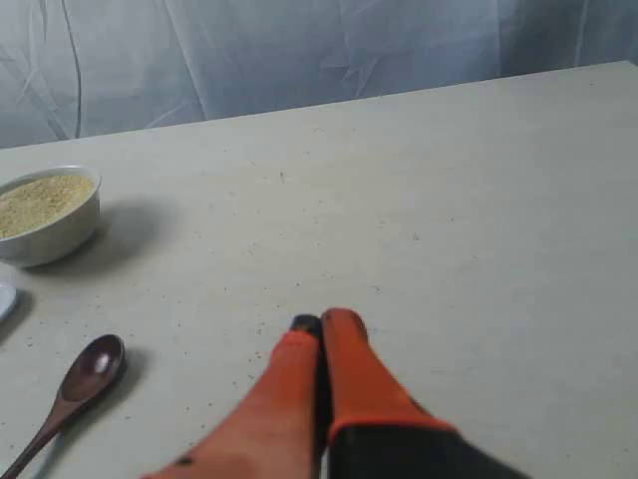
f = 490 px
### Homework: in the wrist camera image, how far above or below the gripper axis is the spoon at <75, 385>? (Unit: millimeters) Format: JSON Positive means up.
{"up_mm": -144}

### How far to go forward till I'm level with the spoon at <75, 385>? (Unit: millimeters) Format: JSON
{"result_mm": 170}

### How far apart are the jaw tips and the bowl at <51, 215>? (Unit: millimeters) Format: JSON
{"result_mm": 422}

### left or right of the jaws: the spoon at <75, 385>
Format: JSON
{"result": "left"}

